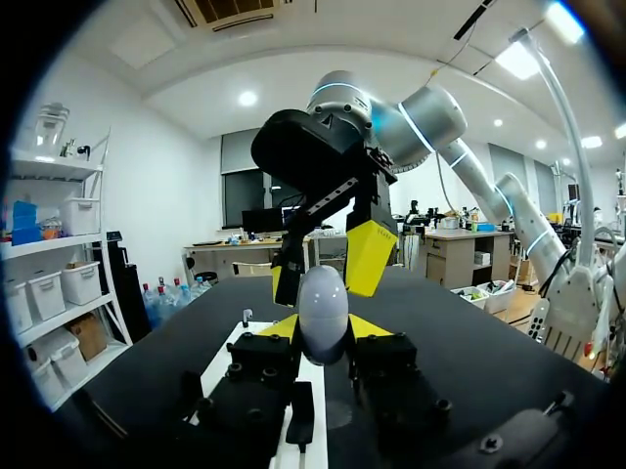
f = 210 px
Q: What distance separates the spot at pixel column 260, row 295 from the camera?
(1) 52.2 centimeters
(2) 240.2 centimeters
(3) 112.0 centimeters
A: 1
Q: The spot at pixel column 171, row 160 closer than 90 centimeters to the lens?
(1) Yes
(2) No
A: 2
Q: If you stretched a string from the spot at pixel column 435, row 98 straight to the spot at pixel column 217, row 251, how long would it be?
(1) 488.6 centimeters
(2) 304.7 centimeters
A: 2
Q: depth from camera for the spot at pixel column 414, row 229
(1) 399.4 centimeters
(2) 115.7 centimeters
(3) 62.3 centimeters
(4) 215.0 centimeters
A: 4
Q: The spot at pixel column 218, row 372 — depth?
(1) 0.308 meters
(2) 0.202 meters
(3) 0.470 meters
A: 2
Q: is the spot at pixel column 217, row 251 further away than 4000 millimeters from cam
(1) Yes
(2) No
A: 2
